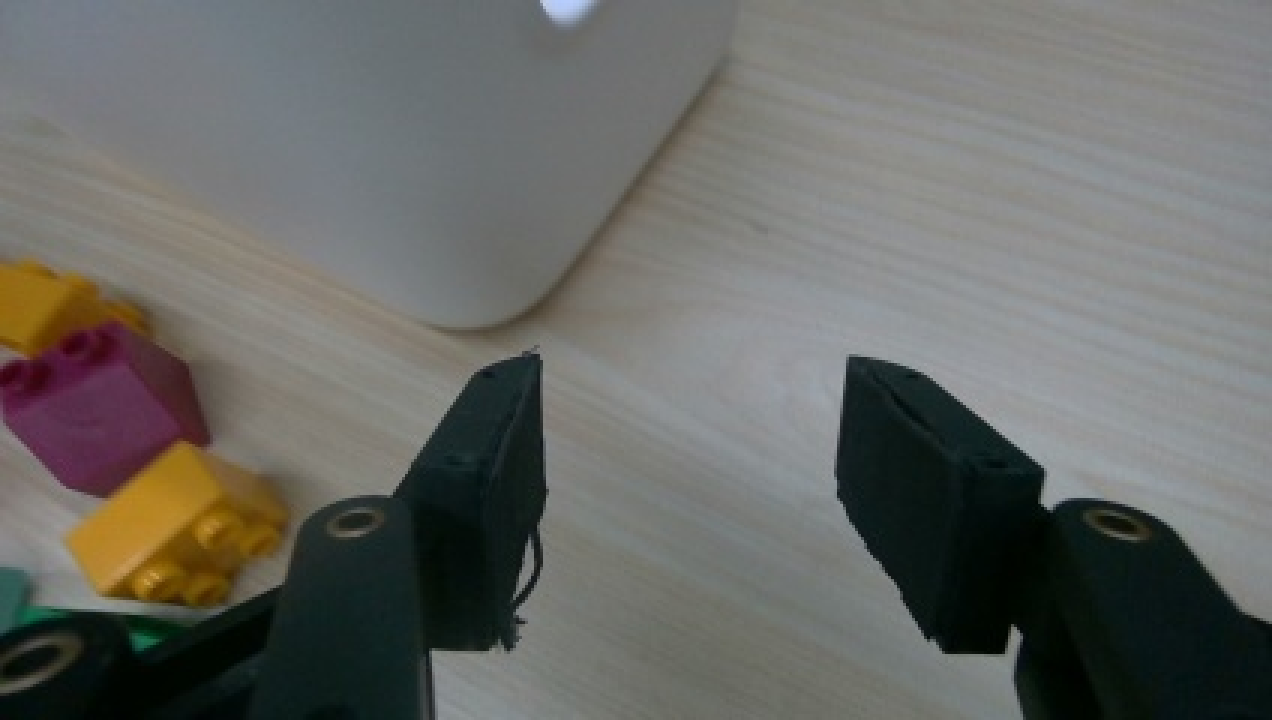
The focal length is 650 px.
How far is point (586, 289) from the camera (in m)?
0.20
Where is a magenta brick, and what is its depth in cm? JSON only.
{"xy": [97, 406], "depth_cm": 16.8}
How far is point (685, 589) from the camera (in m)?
0.16
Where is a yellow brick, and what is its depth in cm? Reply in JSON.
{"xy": [178, 526], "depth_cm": 14.5}
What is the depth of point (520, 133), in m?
0.14
